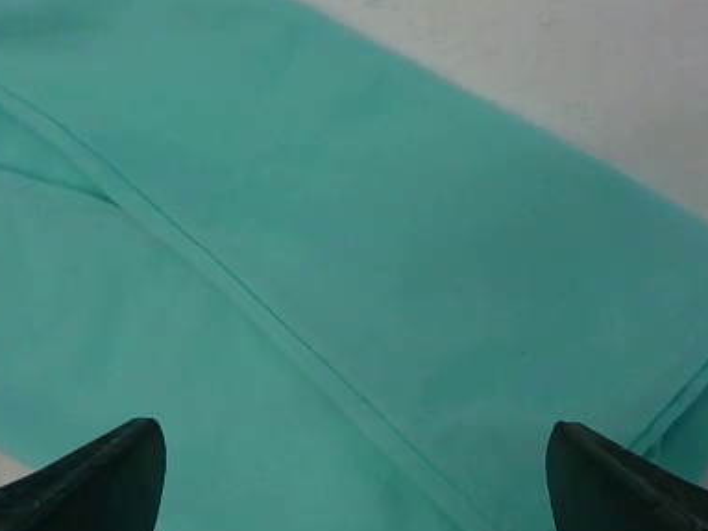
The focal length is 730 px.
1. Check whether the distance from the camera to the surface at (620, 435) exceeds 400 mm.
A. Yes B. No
B.
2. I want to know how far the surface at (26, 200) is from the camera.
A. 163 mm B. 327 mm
B.
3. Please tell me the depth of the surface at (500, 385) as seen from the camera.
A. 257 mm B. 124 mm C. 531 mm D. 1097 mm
A.
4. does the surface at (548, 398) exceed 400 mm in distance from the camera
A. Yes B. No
B.
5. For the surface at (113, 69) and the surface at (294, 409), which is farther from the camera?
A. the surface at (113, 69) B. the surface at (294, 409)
A.
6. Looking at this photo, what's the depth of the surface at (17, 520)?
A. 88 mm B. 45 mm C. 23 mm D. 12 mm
A.
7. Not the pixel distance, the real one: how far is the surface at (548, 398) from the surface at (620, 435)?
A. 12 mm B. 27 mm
B.
